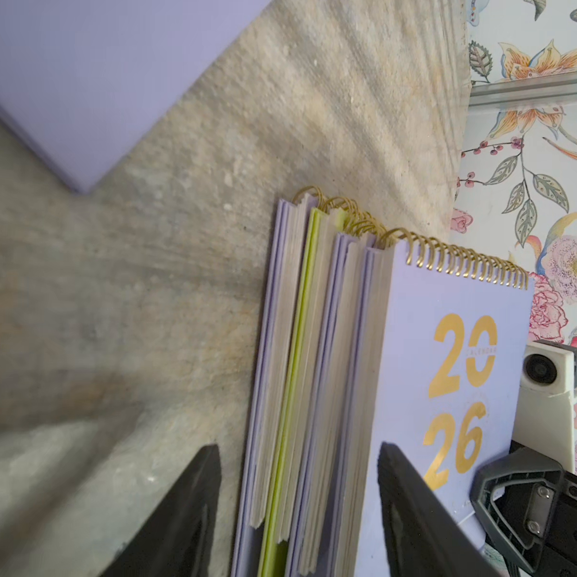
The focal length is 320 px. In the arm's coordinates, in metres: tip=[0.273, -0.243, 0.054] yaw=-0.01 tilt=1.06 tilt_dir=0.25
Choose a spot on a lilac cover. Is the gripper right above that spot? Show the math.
Lilac cover: at (79, 70)
Going straight down, the gripper lands at: (196, 415)
Offset right in the picture ≈ -0.025 m
Offset up in the picture ≈ 0.098 m
Picture right, in the arm's axes = (cos(yaw), sin(yaw)) = (cos(-0.01), sin(-0.01)) = (1.000, -0.010)
Picture up, in the arm's axes = (-sin(yaw), cos(yaw)) = (0.010, 1.000)
Move = offset right × picture right + offset up × picture up = -0.025 × (1.000, -0.010) + 0.098 × (0.010, 1.000) = (-0.024, 0.098) m
Goal = tip + move = (0.273, -0.243) + (-0.024, 0.098) = (0.249, -0.145) m
Distance to move = √((-0.024)² + 0.098²) = 0.101 m
Lined up (within 0.02 m)? 0.101 ≥ 0.02, so no
